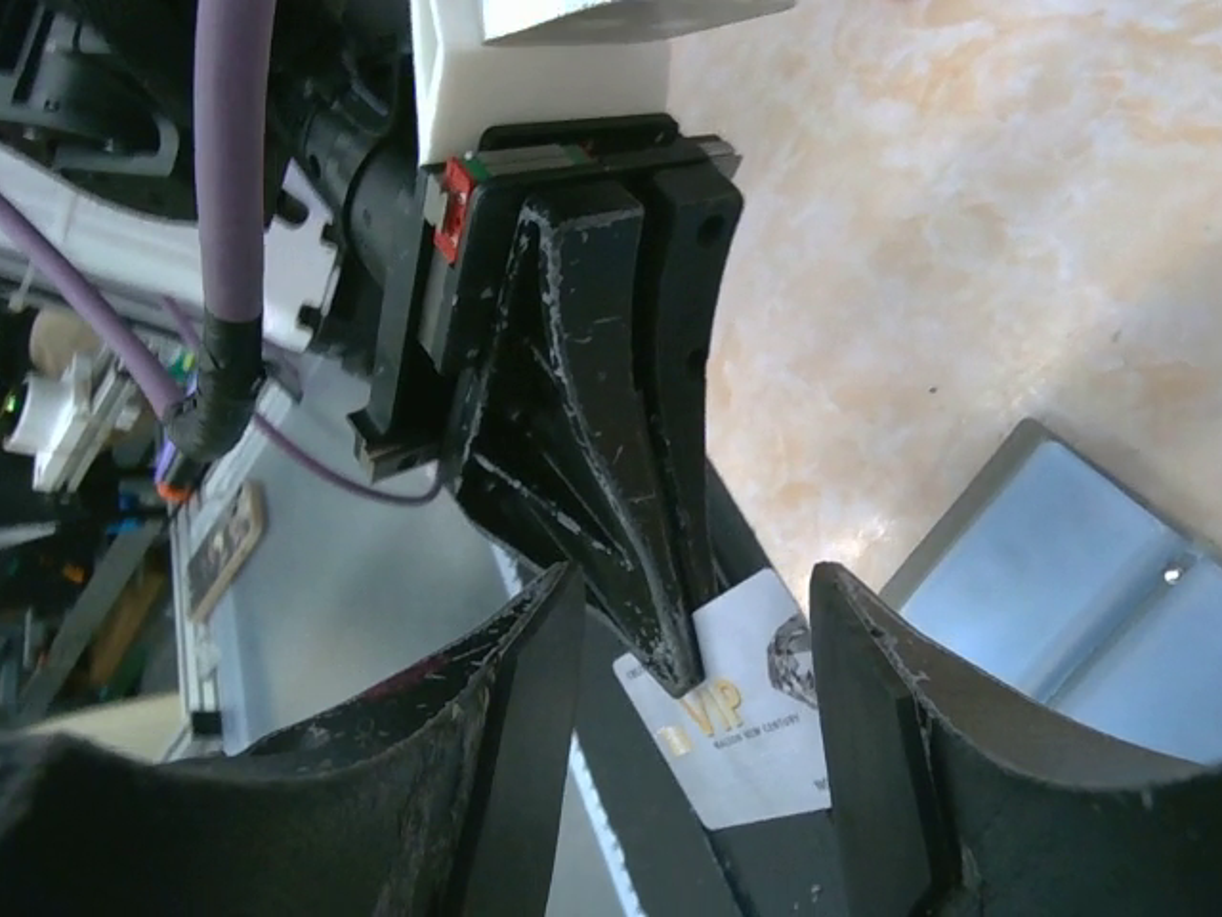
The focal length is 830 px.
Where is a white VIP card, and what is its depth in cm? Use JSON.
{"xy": [737, 734], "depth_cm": 20.1}
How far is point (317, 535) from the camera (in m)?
0.697
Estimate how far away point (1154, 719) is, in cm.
26.2
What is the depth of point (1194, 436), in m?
0.293
